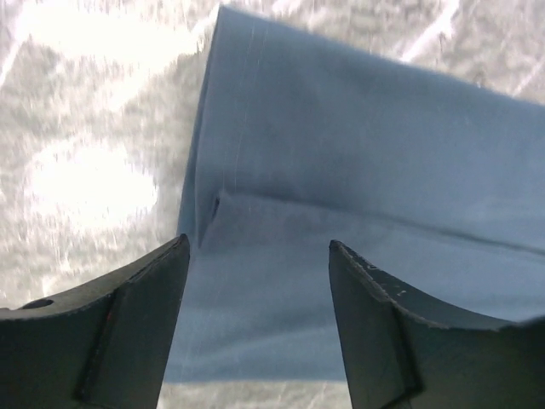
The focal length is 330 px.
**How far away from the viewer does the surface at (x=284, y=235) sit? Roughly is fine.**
It's roughly 19 cm from the lens.

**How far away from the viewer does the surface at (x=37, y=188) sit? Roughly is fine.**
It's roughly 17 cm from the lens.

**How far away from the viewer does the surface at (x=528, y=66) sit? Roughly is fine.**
It's roughly 19 cm from the lens.

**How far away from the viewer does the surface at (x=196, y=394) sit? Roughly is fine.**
It's roughly 23 cm from the lens.

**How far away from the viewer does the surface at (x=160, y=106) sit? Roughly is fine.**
It's roughly 16 cm from the lens.

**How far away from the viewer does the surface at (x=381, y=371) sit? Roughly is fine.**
It's roughly 8 cm from the lens.

